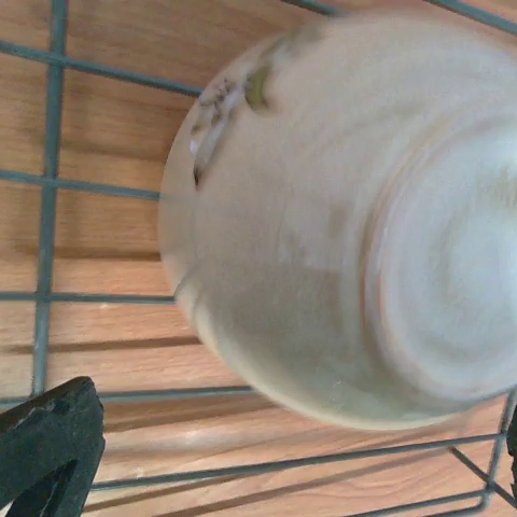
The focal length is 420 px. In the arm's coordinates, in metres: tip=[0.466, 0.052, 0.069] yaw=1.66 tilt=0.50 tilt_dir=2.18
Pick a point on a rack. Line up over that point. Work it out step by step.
Rack: at (56, 58)
Going straight down, the gripper lands at: (237, 314)
Error right in the picture ~ -0.045 m
Error up in the picture ~ 0.078 m
Picture right, in the arm's axes = (cos(yaw), sin(yaw)) = (cos(1.66), sin(1.66)) = (-0.089, 0.996)
Picture up, in the arm's axes = (-sin(yaw), cos(yaw)) = (-0.996, -0.089)
Move = error right * picture right + error up * picture up = -0.045 * (-0.089, 0.996) + 0.078 * (-0.996, -0.089) = (-0.074, -0.052) m
Goal = tip + move = (0.466, 0.052) + (-0.074, -0.052) = (0.392, 0.000) m
Length of the move = sqrt((-0.074)**2 + (-0.052)**2) = 0.090 m
Lined up already (within 0.02 m)? 0.090 >= 0.02, so no
